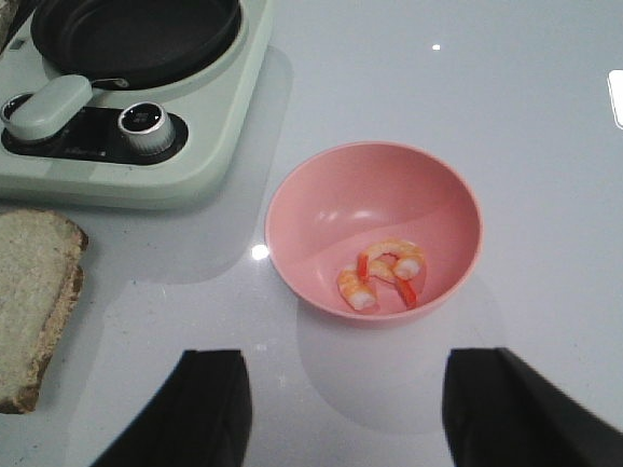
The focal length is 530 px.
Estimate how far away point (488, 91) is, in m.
0.472
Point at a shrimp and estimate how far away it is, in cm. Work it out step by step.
Pixel: (355, 291)
Edges: (340, 272), (368, 306)
Size in the image = sqrt((368 - 340)^2 + (306 - 272)^2) = 44 px
Physical size ≈ 3.1 cm
Depth = focal length * physical size / size in the image = 530 * 3.1 / 44 = 37.3 cm
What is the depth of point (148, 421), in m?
0.090
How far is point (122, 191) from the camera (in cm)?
36.0
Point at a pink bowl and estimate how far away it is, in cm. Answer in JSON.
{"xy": [357, 194], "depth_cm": 37.4}
